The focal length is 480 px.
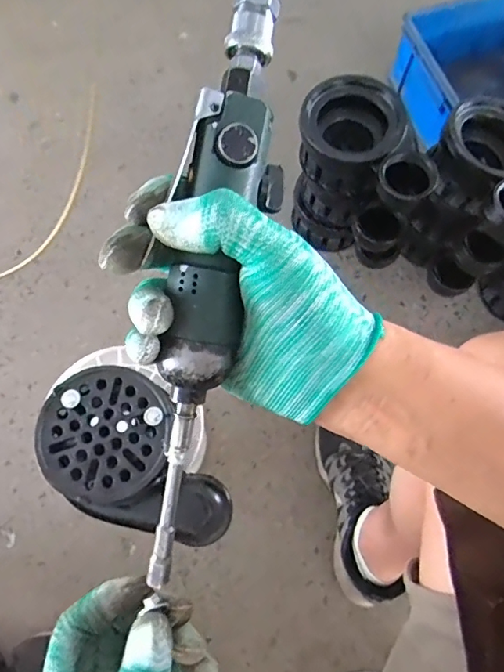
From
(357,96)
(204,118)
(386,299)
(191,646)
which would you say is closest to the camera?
(204,118)

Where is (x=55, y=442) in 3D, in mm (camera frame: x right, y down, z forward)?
(-196, 107, 476)

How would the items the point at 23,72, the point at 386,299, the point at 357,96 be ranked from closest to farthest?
the point at 357,96, the point at 386,299, the point at 23,72

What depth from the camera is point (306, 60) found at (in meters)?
1.00

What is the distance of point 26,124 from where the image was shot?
932mm

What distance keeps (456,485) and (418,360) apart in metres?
0.07

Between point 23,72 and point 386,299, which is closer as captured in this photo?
point 386,299

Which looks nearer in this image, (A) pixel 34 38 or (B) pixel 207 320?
(B) pixel 207 320

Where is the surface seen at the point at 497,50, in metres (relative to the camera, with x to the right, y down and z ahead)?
(0.533, -0.620, 1.033)

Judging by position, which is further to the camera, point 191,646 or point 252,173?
point 191,646

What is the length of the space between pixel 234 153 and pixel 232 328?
8.4cm

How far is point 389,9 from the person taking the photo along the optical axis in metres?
1.20

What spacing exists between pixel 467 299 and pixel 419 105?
39.1 cm

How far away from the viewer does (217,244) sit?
21.1 centimetres

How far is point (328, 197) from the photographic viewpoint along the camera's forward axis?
745 millimetres

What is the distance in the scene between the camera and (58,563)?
28.31 inches

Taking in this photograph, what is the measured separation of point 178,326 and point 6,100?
97.6 centimetres

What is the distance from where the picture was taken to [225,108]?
0.744 feet

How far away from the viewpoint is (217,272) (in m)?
0.23

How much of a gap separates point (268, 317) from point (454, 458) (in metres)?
0.13

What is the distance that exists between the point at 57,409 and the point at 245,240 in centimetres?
36.0

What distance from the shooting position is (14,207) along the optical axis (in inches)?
34.94

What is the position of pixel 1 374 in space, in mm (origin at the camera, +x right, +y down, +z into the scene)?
(-420, 65, 796)
